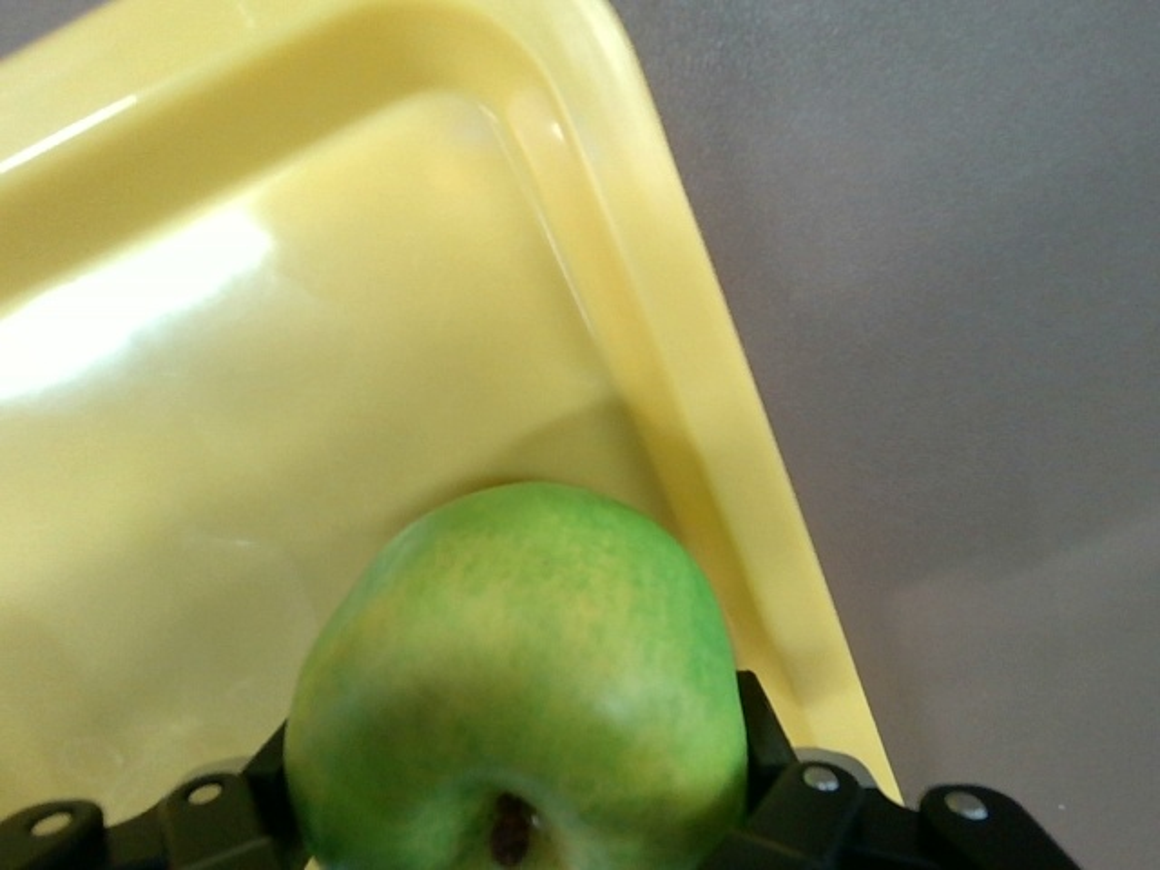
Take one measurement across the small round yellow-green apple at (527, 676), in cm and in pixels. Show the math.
Real size ~ 7.3 cm
Opposite edges: (301, 676), (734, 676)
Apparent size = 734 - 301 = 433 px
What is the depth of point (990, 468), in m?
0.167
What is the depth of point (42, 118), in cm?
10.7
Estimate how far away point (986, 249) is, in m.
0.147
